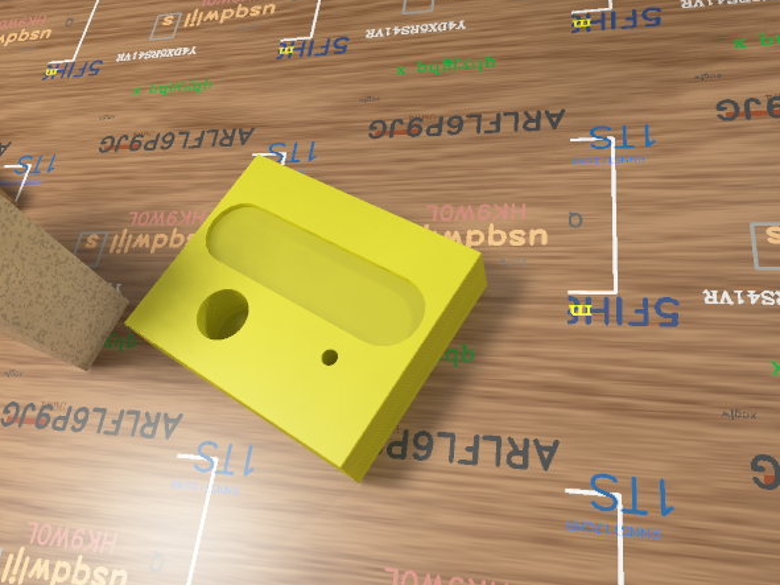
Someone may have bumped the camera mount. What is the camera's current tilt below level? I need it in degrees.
60
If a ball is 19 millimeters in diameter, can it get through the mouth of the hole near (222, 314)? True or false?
True.
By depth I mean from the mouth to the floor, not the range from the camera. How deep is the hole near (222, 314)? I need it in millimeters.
38
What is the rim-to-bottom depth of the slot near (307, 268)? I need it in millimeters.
6
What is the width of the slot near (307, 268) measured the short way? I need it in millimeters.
54
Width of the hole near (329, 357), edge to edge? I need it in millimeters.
12
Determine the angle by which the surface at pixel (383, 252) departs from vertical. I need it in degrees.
90
